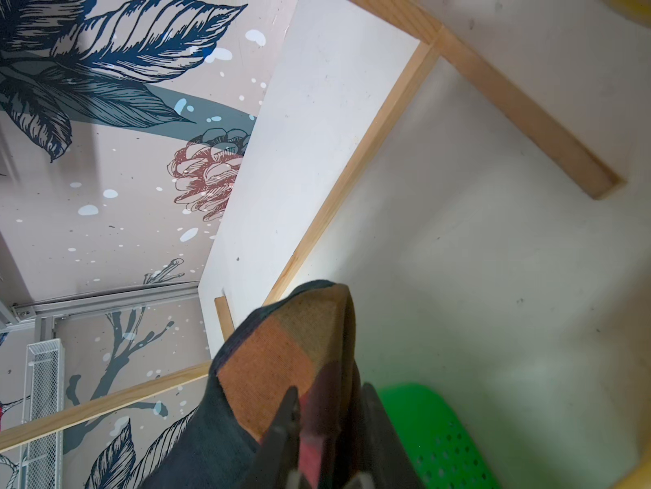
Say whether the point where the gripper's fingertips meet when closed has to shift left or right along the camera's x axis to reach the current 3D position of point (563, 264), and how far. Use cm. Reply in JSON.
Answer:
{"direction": "right", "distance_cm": 12.9}

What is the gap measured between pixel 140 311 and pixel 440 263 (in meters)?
0.901

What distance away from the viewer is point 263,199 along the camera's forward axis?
44.4 cm

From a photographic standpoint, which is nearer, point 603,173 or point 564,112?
point 603,173

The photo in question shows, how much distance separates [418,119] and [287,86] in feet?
0.723

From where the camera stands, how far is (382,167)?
0.795 ft

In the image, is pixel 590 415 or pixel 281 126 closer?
pixel 590 415

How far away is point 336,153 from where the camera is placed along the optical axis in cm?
29.2

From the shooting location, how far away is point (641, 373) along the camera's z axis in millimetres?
129

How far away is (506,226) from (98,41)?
0.487 metres

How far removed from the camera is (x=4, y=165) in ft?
1.366

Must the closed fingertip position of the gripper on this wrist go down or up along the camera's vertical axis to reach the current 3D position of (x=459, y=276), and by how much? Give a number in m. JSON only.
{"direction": "up", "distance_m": 0.029}

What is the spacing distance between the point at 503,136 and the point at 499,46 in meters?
0.051

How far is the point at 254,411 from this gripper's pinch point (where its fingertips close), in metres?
0.049

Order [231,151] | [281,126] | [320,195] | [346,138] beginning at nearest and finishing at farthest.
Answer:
[346,138], [320,195], [281,126], [231,151]

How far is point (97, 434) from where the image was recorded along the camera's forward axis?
65.8 centimetres

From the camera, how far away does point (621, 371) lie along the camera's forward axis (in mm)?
134

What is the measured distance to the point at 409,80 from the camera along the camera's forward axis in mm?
205

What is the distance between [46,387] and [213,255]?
1.422ft

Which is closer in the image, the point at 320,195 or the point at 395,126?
the point at 395,126

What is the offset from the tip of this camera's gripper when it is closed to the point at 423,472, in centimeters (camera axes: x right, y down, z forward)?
(5.2, 6.6, 5.4)

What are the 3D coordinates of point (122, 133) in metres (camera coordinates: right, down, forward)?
(-0.328, -0.167, 0.442)

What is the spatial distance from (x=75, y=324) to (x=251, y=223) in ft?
2.067

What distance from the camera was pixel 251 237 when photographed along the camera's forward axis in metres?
0.493

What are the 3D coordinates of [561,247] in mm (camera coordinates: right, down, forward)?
(129, 2, 149)

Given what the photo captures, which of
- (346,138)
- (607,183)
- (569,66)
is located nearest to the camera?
(607,183)

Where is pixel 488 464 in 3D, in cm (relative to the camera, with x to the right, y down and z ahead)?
(11.1, 14.0, 18.8)
